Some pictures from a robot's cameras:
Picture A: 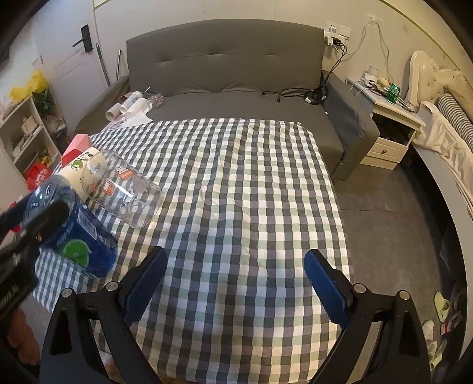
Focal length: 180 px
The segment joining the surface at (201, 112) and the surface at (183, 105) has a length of 14.3 cm.
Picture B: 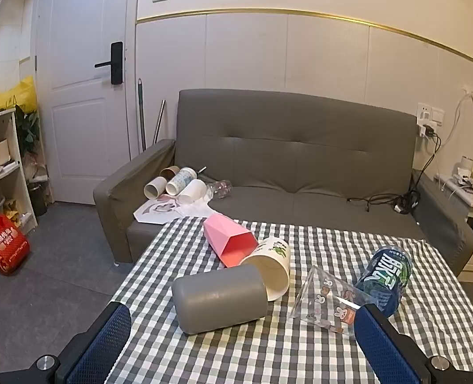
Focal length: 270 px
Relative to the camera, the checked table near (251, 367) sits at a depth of 25.3 cm.
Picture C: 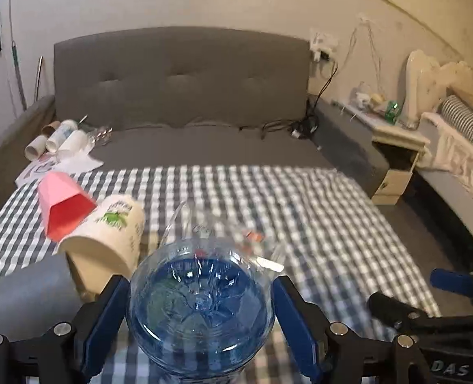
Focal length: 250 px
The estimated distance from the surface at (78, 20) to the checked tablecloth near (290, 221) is 122.5 cm.
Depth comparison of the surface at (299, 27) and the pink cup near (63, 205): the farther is the surface at (299, 27).
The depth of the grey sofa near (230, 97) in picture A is 82.9 cm.
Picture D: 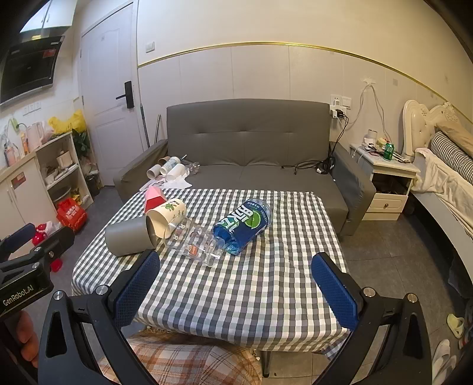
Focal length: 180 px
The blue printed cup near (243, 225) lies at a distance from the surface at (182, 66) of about 133.7 cm.
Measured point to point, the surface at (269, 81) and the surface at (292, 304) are 126.9 cm apart.
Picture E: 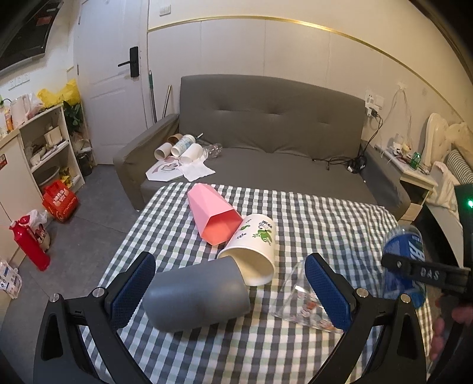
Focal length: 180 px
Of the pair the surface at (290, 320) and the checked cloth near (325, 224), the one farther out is the checked cloth near (325, 224).
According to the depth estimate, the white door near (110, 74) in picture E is 95.6 cm from the camera.
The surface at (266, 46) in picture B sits 118.4 cm from the camera.
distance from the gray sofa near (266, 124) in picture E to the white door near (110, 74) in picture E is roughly 132.6 cm
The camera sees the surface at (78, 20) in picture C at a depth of 77.1 cm.
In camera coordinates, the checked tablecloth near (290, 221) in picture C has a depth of 30.9 cm.
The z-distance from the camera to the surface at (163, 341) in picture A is 12.2 cm.
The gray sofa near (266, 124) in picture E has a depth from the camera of 96.3 cm.
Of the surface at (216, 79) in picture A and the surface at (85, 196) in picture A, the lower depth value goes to the surface at (85, 196) in picture A.
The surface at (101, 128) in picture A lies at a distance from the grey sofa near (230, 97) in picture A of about 73.6 cm.
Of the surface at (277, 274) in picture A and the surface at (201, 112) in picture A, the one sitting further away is the surface at (201, 112) in picture A.
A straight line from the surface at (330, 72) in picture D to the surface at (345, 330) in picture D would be 139.3 cm long.
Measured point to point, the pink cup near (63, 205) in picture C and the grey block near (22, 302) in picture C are 11.7 cm apart.
